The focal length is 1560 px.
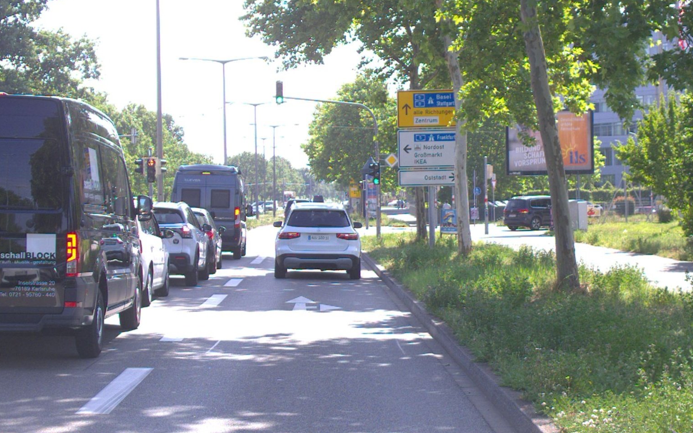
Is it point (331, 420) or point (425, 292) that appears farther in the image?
point (425, 292)

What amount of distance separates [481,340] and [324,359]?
1.59 meters

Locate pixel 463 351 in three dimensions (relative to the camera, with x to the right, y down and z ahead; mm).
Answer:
(1198, 1370, 15931)

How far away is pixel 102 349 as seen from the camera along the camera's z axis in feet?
50.1

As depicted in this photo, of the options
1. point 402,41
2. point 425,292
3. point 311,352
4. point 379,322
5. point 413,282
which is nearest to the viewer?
point 311,352

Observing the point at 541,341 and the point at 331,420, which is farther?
the point at 541,341

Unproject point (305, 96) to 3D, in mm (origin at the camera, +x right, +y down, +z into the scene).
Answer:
(-1486, -4303, 56329)

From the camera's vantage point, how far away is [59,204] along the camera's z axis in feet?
47.0

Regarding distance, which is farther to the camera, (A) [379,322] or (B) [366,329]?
(A) [379,322]

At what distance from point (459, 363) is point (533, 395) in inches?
150

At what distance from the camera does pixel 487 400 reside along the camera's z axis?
1254 cm

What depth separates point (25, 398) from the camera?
1225cm

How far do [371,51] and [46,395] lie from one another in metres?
37.5

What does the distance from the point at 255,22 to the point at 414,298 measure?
25548 mm

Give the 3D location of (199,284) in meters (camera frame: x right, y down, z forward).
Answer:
(-2.76, 1.26, 29.09)

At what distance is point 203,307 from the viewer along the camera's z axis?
22789 millimetres

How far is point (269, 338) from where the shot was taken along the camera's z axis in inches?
700

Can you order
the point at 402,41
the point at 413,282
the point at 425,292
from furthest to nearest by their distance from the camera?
the point at 402,41, the point at 413,282, the point at 425,292

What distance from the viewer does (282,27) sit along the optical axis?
49370 mm

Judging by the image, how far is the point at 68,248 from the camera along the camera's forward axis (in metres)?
14.3

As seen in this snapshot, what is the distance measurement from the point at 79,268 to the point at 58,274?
199 millimetres

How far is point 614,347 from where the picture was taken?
39.1 ft

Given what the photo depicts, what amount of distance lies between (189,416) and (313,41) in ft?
124
